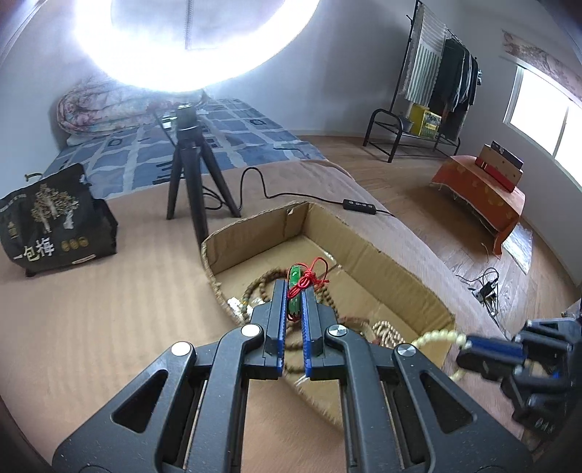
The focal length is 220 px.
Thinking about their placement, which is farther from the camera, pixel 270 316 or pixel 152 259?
pixel 152 259

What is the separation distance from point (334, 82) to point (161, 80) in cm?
178.3

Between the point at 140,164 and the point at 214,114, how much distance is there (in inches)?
21.44

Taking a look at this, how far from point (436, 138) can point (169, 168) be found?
7.825 feet

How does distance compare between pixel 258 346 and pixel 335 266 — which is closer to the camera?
pixel 258 346

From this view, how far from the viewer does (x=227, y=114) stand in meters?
0.912

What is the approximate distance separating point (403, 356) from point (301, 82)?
1773 millimetres

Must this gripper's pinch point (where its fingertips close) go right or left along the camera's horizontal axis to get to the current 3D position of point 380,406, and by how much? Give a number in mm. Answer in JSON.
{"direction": "right", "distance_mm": 24}

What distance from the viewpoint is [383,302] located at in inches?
10.32

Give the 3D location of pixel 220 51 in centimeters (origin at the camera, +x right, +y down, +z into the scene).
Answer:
(-6.9, -17.4, 15.8)

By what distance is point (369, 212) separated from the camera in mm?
424

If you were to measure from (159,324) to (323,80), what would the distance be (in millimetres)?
1847

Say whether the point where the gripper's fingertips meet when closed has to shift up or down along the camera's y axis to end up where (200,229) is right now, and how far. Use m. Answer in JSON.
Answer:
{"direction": "up", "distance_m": 0.035}

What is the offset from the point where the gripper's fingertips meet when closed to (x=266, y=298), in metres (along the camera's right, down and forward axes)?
(-0.028, 0.041, 0.108)

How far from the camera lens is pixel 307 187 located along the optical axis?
1.488ft

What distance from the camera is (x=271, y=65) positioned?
1.232 metres

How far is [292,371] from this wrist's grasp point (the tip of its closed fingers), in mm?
118

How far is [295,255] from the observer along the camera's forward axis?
1.001ft

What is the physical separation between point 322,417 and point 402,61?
257.2 centimetres

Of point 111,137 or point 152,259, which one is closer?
point 152,259

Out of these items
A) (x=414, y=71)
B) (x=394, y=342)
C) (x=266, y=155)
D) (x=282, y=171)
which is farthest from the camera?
(x=414, y=71)

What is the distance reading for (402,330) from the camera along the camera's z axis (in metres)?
0.231

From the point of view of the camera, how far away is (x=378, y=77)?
1618 millimetres

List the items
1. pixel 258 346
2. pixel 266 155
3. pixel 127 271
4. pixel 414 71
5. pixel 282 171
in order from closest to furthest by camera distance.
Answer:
pixel 258 346 < pixel 127 271 < pixel 282 171 < pixel 266 155 < pixel 414 71

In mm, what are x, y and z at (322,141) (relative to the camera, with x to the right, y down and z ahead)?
(246, -707, 1696)

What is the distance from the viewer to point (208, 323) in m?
0.218

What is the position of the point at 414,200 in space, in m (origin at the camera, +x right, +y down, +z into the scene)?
(0.745, -0.179, 1.210)
